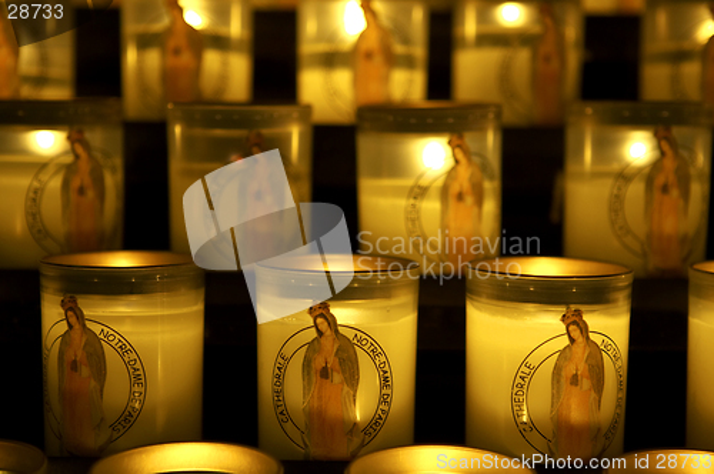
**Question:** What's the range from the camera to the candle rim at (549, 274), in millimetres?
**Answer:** Approx. 480 millimetres.

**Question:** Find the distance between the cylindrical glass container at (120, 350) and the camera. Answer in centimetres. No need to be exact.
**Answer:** Approx. 45 centimetres.

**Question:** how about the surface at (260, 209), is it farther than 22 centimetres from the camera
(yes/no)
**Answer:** Yes.

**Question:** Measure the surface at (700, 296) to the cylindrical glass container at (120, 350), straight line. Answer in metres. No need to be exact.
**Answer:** Approx. 0.22 metres.

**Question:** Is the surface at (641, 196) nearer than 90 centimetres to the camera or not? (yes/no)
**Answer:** Yes.

